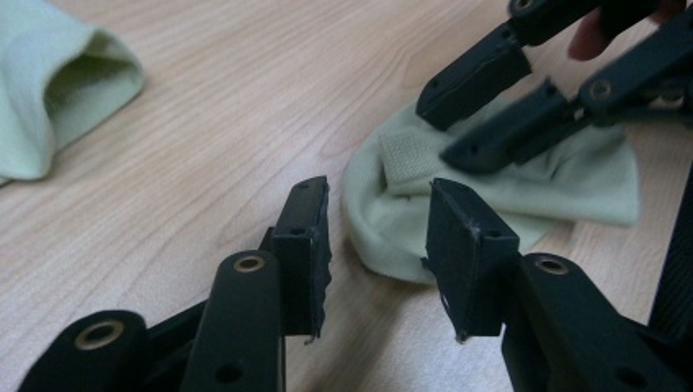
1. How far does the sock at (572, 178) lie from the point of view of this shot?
Its depth is about 12.7 centimetres.
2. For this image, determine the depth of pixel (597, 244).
13.6 centimetres.
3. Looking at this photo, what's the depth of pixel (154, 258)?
It's 10.9 centimetres away.
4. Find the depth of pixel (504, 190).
11.6 centimetres.
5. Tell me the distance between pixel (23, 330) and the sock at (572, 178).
~17.6 centimetres
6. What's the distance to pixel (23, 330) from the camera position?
Estimated at 9.4 centimetres.
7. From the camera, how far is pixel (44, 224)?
11.0 centimetres from the camera.
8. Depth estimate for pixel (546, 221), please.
It's 12.9 centimetres away.
